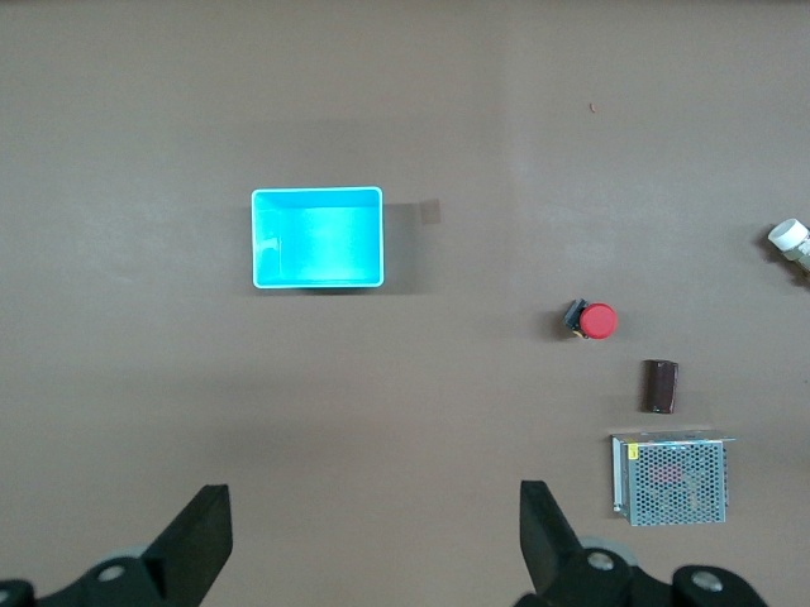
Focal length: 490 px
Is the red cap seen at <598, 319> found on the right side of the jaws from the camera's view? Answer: yes
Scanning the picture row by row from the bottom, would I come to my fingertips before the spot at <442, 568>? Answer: no
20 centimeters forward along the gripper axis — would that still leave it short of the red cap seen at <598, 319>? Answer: yes
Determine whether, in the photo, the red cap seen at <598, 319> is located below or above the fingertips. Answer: above
